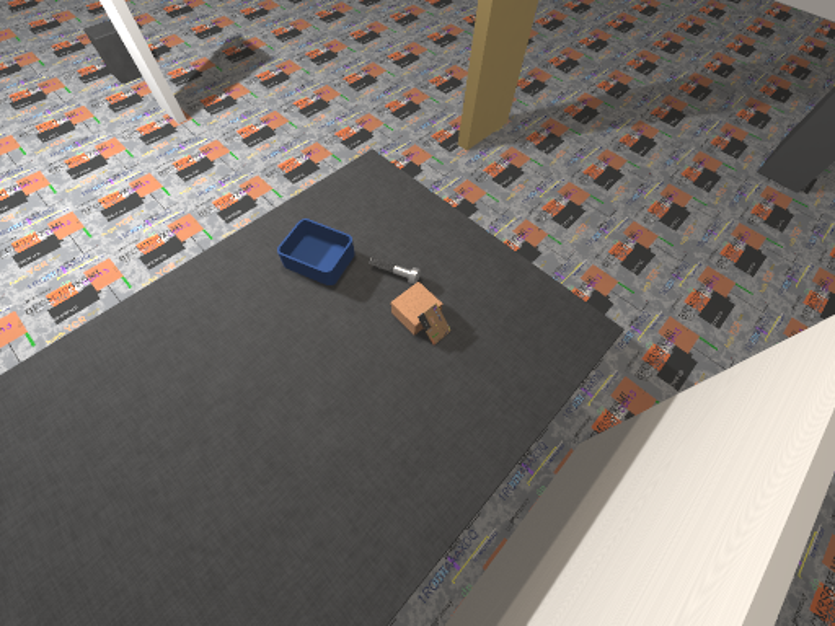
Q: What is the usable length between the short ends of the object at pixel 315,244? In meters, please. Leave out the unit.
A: 0.132
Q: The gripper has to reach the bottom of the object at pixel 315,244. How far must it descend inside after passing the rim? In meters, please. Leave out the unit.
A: 0.049
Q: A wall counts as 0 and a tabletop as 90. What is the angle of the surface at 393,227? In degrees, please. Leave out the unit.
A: 90
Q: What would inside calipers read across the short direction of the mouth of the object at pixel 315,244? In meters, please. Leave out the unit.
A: 0.107
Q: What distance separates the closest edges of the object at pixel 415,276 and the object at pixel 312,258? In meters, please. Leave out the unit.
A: 0.051
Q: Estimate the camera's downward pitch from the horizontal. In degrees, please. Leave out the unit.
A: 60
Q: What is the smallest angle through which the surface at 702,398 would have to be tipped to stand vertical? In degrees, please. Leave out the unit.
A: 0
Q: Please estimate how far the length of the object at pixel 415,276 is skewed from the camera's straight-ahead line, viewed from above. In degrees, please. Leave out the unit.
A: 71
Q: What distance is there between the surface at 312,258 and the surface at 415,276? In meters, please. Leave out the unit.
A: 0.254
